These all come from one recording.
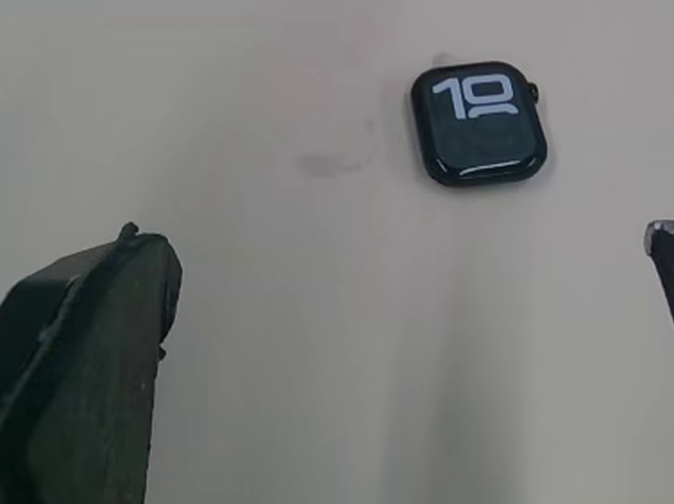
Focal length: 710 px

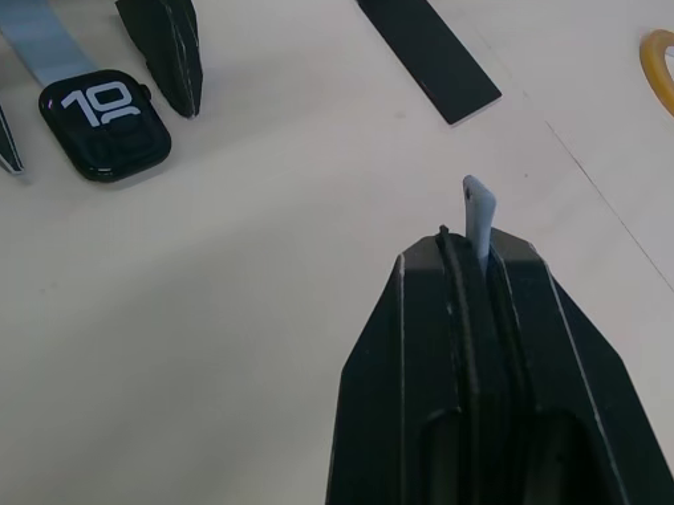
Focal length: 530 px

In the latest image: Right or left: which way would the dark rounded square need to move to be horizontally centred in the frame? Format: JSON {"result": "right"}
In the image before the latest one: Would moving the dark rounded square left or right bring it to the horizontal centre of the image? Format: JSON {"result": "left"}
